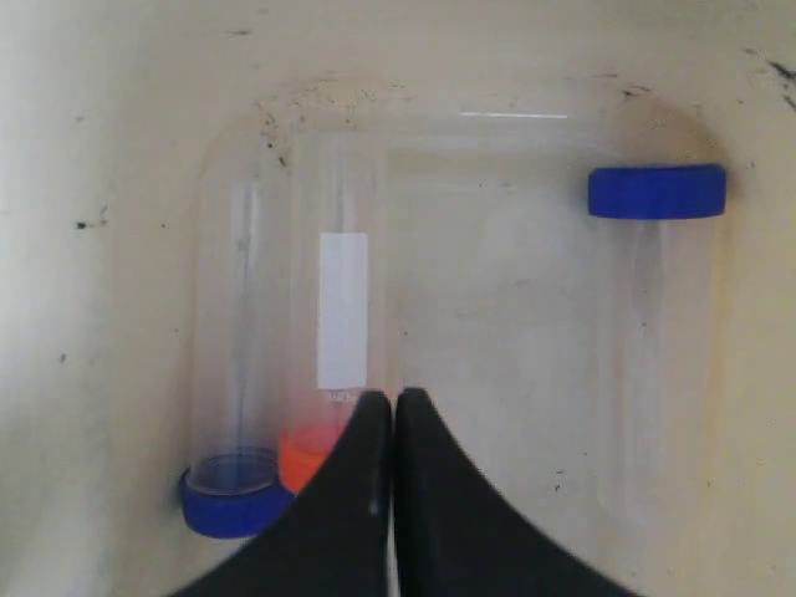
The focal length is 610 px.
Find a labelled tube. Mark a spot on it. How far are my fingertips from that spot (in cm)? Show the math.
Where the fingertips would meet: at (393, 435), depth ≈ 12.0 cm
Labelled tube: at (343, 311), depth ≈ 20.0 cm
Ahead = object depth − fingertip depth = 20.0 − 12.0 = 8.0 cm
Right of the fingertips ≈ -1.7 cm
Down from the fingertips ≈ -1.9 cm
Straight-line distance = √(ahead² + right² + down²) = √(8.0² + (-1.7)² + (-1.9)²) = 8.4 cm
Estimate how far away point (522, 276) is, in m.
0.193
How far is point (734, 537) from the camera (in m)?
0.182
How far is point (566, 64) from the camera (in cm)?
16.3
